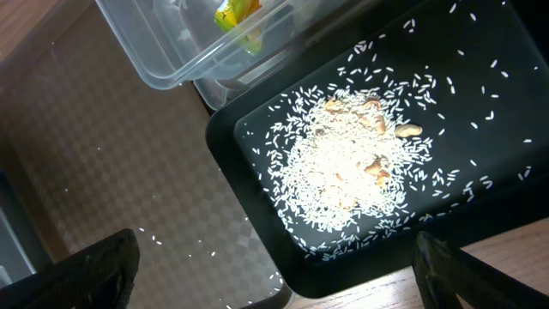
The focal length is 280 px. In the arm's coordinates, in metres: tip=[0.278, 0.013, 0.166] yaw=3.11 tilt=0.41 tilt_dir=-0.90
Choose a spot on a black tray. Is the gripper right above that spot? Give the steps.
Black tray: at (506, 206)
Where the gripper would land: (322, 169)
Error right in the picture ≈ 0.144 m
Error up in the picture ≈ -0.020 m
Picture right, in the arm's axes = (cos(yaw), sin(yaw)) = (cos(3.11), sin(3.11)) = (-1.000, 0.032)
Picture up, in the arm's axes = (-sin(yaw), cos(yaw)) = (-0.032, -1.000)
Move = error right * picture right + error up * picture up = 0.144 * (-1.000, 0.032) + (-0.020) * (-0.032, -1.000) = (-0.143, 0.025) m
Goal = tip + move = (0.278, 0.013) + (-0.143, 0.025) = (0.135, 0.038) m
Length of the move = sqrt((-0.143)^2 + 0.025^2) = 0.145 m
Lined up (within 0.02 m)? 0.145 >= 0.02, so no
